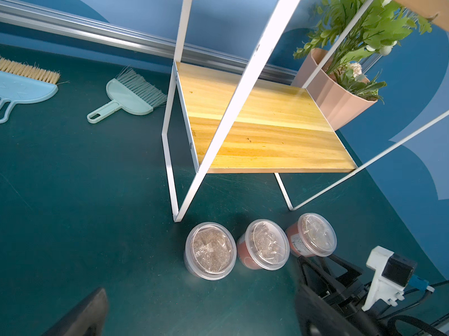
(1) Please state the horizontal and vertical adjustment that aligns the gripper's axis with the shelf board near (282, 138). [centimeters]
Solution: Right by 12.4 cm and up by 1.3 cm
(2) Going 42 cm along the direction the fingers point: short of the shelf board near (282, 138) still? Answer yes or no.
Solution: No
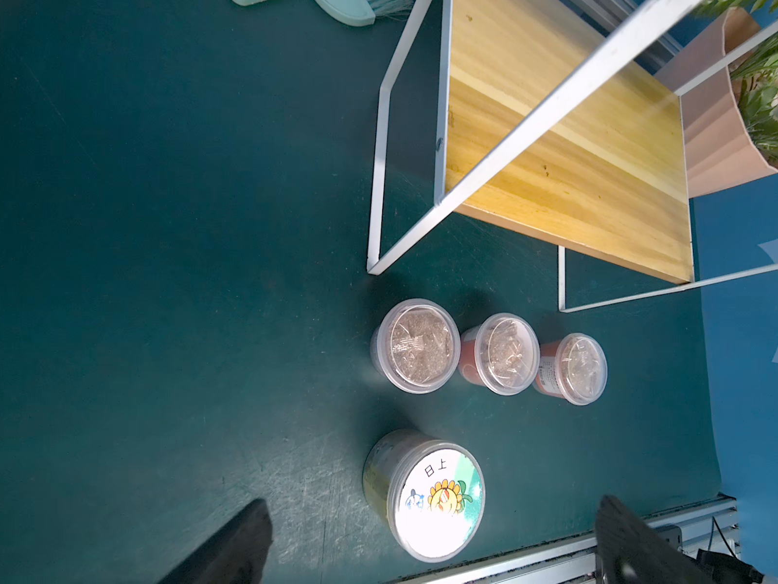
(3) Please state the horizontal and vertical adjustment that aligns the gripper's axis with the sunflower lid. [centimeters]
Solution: Right by 0.6 cm and down by 14.7 cm
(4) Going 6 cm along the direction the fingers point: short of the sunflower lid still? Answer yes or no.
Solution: Yes
